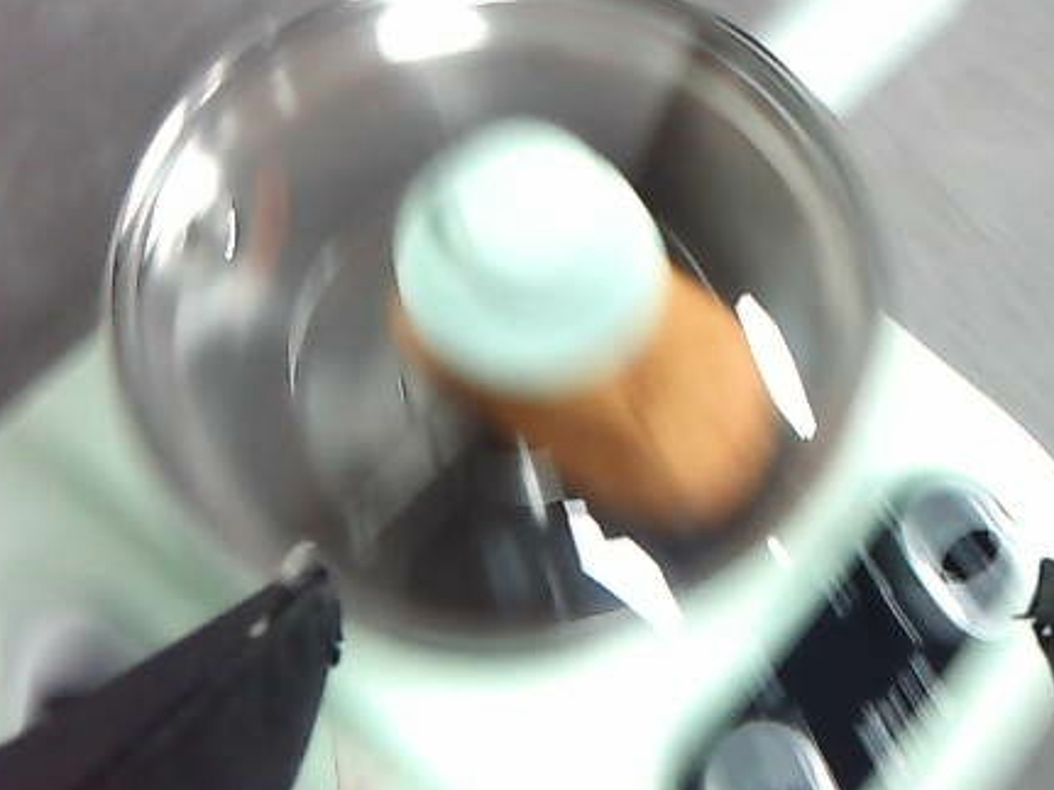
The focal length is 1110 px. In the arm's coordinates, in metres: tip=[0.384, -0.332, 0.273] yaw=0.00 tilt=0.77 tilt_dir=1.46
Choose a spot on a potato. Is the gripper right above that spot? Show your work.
Potato: pixel (637, 402)
Where the gripper would land: (622, 713)
Error right in the picture: about -0.002 m
Error up in the picture: about 0.054 m
Picture right, in the arm's axes = (cos(yaw), sin(yaw)) = (cos(0.00), sin(0.00)) = (1.000, 0.000)
Picture up, in the arm's axes = (-sin(yaw), cos(yaw)) = (0.000, 1.000)
Move = error right * picture right + error up * picture up = -0.002 * (1.000, 0.000) + 0.054 * (0.000, 1.000) = (-0.002, 0.054) m
Target = tip + move = (0.384, -0.332) + (-0.002, 0.054) = (0.382, -0.278) m
Distance to move = sqrt((-0.002)^2 + 0.054^2) = 0.054 m
Lined up (within 0.02 m)? 0.054 >= 0.02, so no
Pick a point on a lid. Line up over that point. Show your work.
Lid: pixel (490, 289)
Where the gripper would land: (622, 713)
Error right in the picture: about -0.030 m
Error up in the picture: about 0.060 m
Picture right, in the arm's axes = (cos(yaw), sin(yaw)) = (cos(0.00), sin(0.00)) = (1.000, 0.000)
Picture up, in the arm's axes = (-sin(yaw), cos(yaw)) = (0.000, 1.000)
Move = error right * picture right + error up * picture up = -0.030 * (1.000, 0.000) + 0.060 * (0.000, 1.000) = (-0.030, 0.060) m
Target = tip + move = (0.384, -0.332) + (-0.030, 0.060) = (0.354, -0.272) m
Distance to move = sqrt((-0.030)^2 + 0.060^2) = 0.067 m
Lined up already (within 0.02 m)? 0.067 >= 0.02, so no
